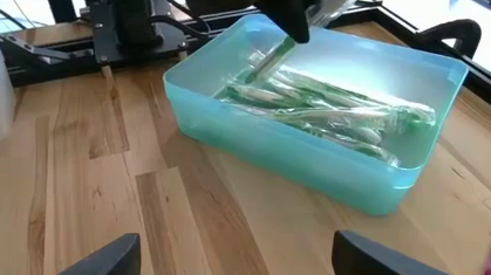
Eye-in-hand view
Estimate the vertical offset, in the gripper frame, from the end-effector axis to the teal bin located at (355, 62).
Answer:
up 2.9 centimetres
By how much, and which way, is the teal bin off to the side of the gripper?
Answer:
right 15.9 centimetres
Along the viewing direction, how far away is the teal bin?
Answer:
about 43.8 centimetres
